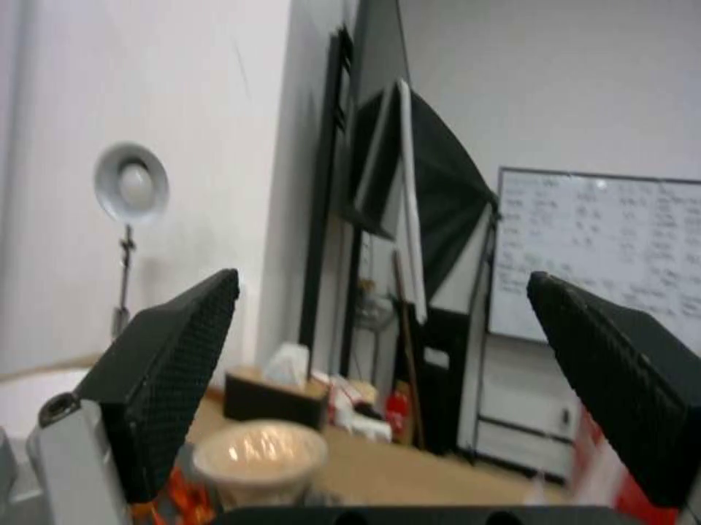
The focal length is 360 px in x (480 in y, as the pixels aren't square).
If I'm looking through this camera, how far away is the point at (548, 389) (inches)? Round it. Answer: 100 in
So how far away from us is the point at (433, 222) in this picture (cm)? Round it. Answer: 135 cm
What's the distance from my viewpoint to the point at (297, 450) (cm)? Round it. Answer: 62 cm
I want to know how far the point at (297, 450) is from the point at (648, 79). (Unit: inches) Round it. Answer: 114 in
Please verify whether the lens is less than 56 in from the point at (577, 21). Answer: no
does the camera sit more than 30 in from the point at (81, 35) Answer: yes
